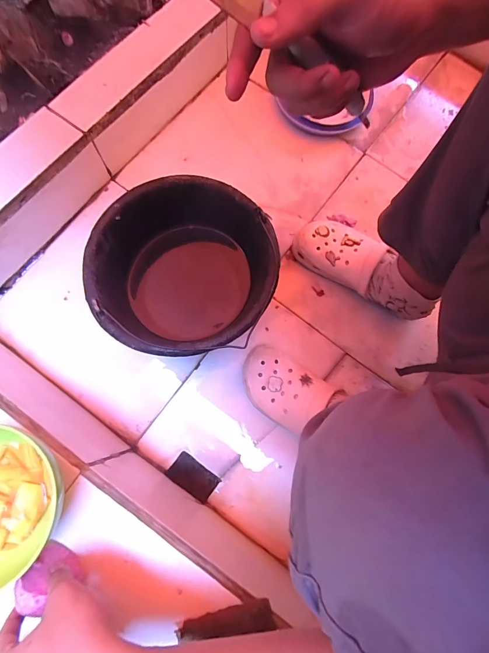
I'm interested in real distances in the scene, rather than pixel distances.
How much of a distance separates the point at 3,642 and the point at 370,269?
63.5 centimetres

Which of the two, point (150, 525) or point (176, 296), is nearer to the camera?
point (150, 525)

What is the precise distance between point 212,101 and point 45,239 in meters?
0.466

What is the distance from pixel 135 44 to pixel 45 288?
0.477 m

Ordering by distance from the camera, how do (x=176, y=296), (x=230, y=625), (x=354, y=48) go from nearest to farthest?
(x=354, y=48) < (x=230, y=625) < (x=176, y=296)

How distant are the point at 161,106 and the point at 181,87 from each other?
0.218 ft

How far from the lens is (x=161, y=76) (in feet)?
2.072

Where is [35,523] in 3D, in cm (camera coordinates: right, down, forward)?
(-22.3, 21.0, 35.3)

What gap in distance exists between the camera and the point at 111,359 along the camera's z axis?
2.034 ft

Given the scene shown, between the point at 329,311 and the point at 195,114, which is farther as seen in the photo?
the point at 195,114

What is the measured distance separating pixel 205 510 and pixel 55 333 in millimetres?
417

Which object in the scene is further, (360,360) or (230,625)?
(360,360)

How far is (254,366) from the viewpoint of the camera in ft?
1.868

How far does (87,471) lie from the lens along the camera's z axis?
392 millimetres

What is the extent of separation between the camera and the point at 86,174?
2.063ft

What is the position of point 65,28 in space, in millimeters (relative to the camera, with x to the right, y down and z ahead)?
(-442, -735, 817)

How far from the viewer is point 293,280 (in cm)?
66.9

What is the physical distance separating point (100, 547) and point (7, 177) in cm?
58.4

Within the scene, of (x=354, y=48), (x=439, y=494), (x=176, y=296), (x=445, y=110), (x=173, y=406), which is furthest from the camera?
(x=445, y=110)

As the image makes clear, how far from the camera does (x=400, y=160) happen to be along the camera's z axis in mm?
727

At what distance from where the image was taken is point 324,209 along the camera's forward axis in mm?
687

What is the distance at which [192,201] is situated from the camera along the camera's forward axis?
501 millimetres

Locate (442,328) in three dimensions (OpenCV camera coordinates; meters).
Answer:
(0.253, 0.003, 0.422)
